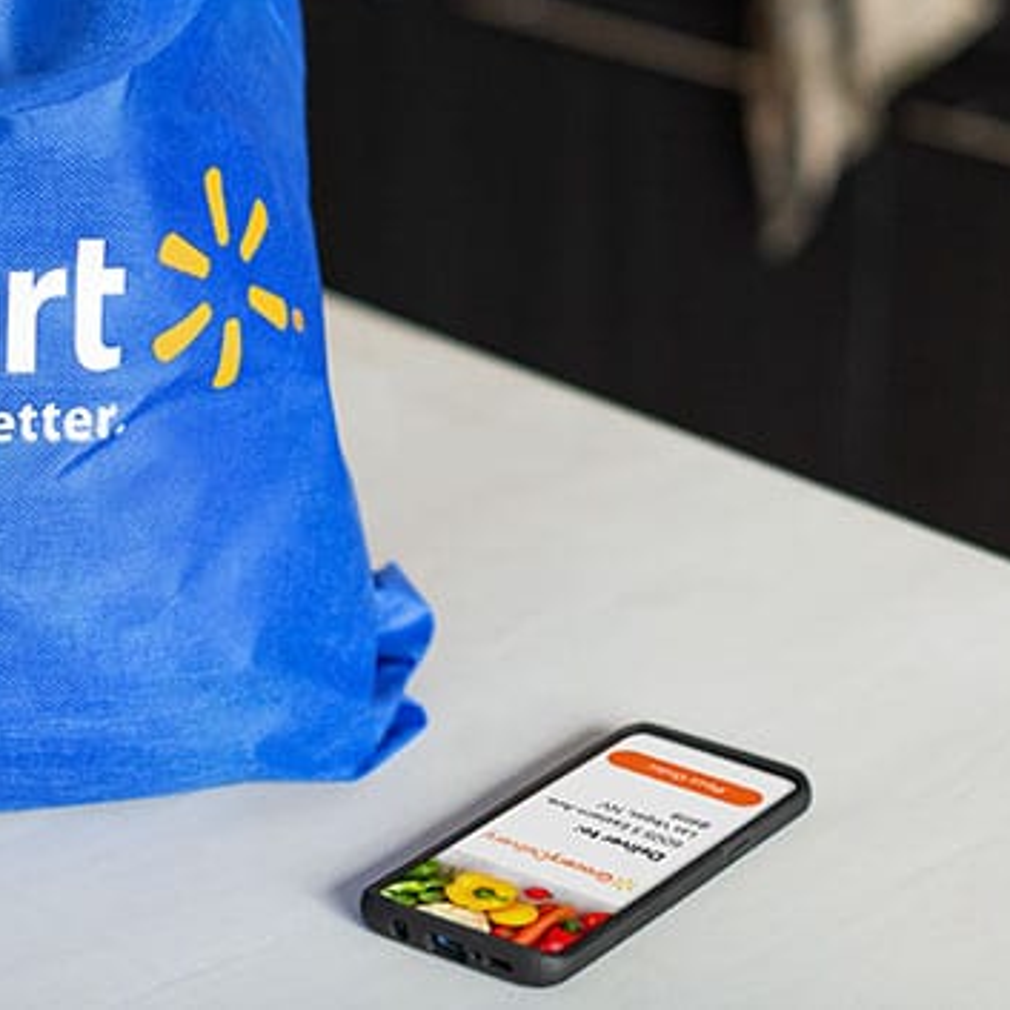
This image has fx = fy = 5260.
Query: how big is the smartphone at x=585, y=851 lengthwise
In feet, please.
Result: 0.5 ft.
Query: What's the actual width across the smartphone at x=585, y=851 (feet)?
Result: 0.2 ft.
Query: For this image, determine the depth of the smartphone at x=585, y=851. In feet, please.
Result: 6.5 ft.
